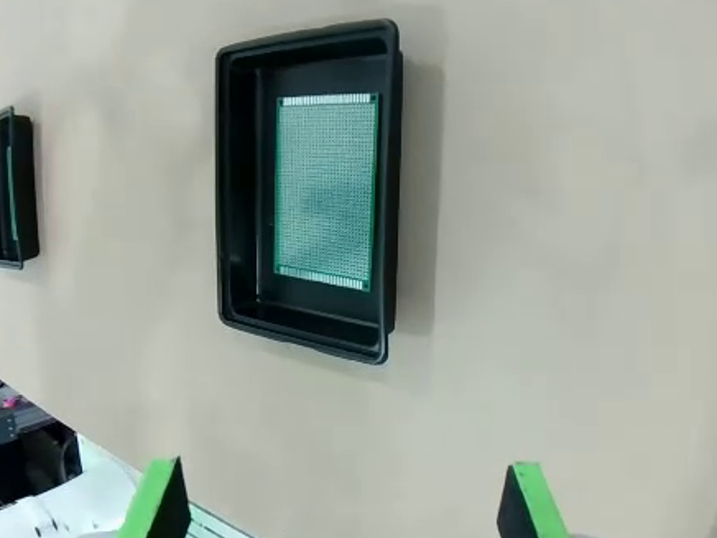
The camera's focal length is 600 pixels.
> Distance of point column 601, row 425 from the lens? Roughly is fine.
I'd say 29cm.
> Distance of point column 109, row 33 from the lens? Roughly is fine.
I'd say 49cm.
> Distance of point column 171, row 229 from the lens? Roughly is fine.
I'd say 47cm.
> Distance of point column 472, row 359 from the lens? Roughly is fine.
I'd say 33cm.
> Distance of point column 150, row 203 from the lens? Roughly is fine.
I'd say 48cm.
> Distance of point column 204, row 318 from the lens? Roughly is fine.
I'd say 46cm.
